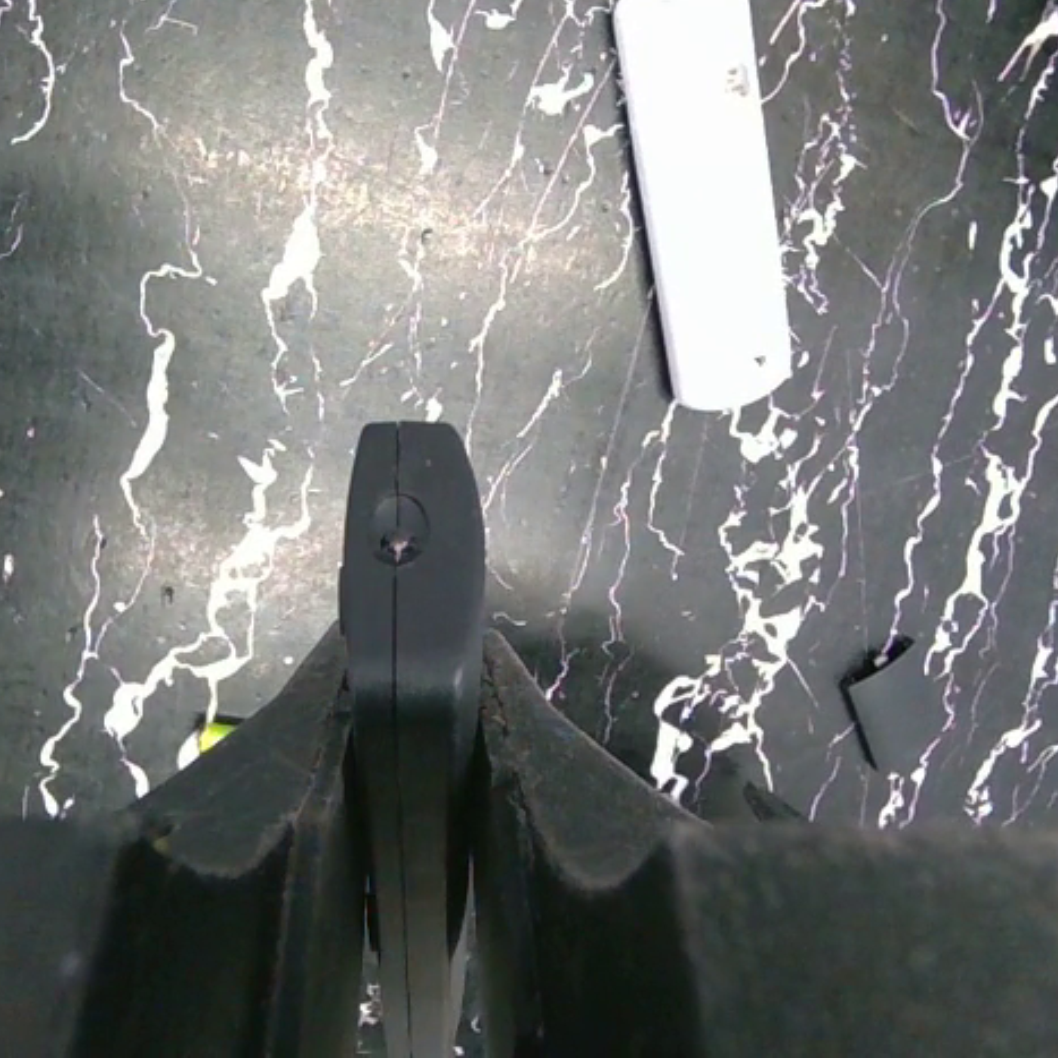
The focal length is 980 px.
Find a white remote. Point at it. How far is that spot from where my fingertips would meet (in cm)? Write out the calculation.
Where the fingertips would meet: pixel (420, 640), depth ~ 14.9 cm
White remote: pixel (683, 26), depth ~ 30.9 cm
Forward = object depth - fingertip depth = 30.9 - 14.9 = 16.0 cm
Right of the fingertips ~ 8.1 cm
Down from the fingertips ~ -17.6 cm
Straight-line distance = sqrt(forward**2 + right**2 + down**2) = sqrt(16.0**2 + 8.1**2 + (-17.6)**2) = 25.1 cm
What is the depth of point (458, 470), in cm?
9.7
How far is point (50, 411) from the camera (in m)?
0.302
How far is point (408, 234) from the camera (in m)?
0.318
